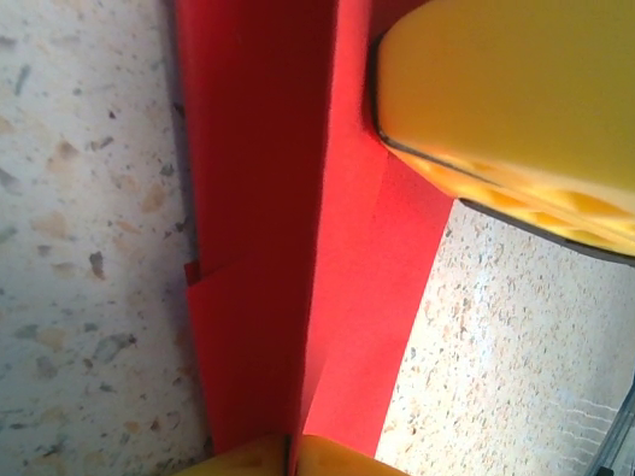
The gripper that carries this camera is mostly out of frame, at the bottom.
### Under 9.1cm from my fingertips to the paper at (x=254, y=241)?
Yes

